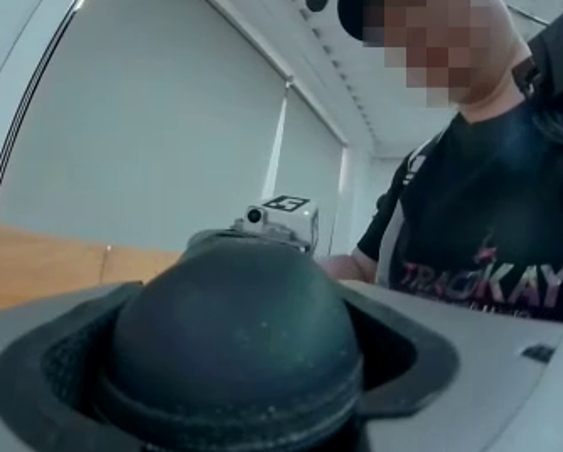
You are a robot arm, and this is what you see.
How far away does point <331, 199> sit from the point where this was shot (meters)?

3.272 meters or so.

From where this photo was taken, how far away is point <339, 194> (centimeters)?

The depth is 352.8 centimeters.

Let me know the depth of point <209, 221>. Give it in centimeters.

Maybe 149.2 centimeters.

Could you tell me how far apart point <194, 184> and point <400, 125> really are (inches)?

The distance is about 127.1 inches.

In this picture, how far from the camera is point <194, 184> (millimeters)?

Point <194, 184> sits about 1342 millimeters away.

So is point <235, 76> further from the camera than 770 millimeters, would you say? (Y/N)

Y

